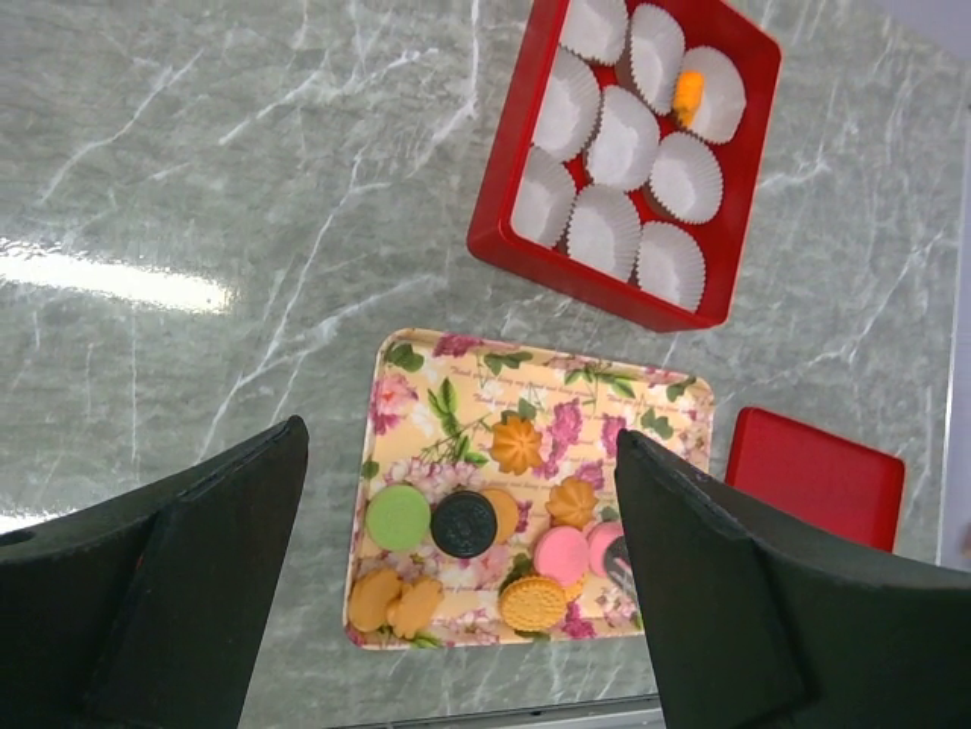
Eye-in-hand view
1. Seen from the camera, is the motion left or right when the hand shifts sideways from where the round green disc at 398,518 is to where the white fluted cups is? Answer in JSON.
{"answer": "right"}
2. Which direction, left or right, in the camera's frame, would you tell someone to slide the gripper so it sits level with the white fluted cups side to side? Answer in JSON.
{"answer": "right"}
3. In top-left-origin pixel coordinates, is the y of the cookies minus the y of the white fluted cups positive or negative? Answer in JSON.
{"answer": "positive"}
